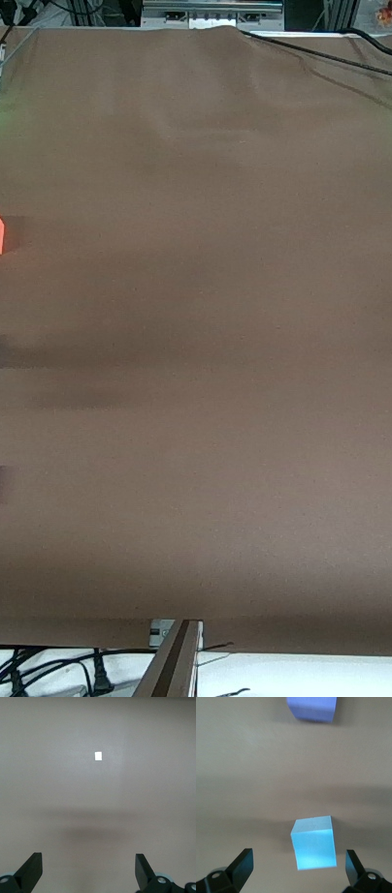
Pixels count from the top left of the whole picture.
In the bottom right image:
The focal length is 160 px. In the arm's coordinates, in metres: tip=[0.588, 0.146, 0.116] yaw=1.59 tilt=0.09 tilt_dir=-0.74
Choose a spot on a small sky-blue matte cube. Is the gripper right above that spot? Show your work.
Small sky-blue matte cube: at (314, 842)
Spot straight below the gripper: (306, 828)
Error right in the image ≈ 0.012 m
Error up in the image ≈ -0.017 m
Image right, in the arm's axes = (cos(yaw), sin(yaw)) = (cos(1.59), sin(1.59)) = (-0.019, 1.000)
Image up, in the arm's axes = (-sin(yaw), cos(yaw)) = (-1.000, -0.019)
Move = error right × image right + error up × image up = 0.012 × (-0.019, 1.000) + (-0.017) × (-1.000, -0.019) = (0.017, 0.012) m
Target = tip + move = (0.588, 0.146) + (0.017, 0.012) = (0.605, 0.158) m
Length of the move = √(0.017² + 0.012²) = 0.021 m
Lined up (within 0.02 m)? 0.021 ≥ 0.02, so no
